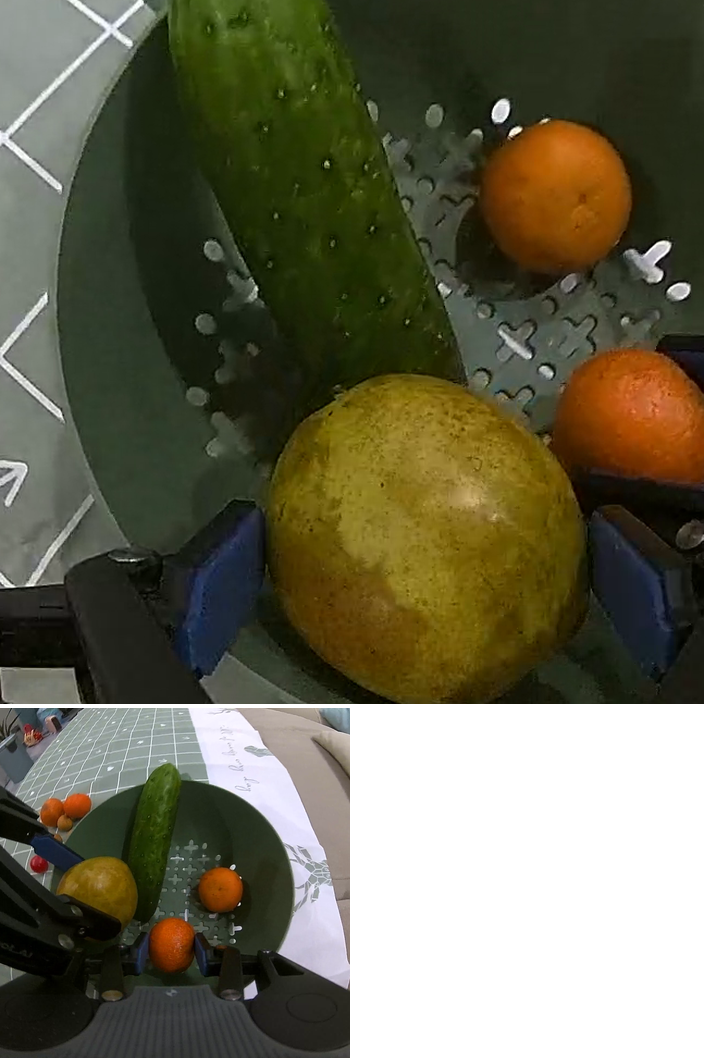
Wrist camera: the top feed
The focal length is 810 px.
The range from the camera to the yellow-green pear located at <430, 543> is 128 mm.
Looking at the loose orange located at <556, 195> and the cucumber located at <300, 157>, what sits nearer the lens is the cucumber.
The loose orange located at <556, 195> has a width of 44 mm.
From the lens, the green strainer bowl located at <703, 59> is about 206 mm away.
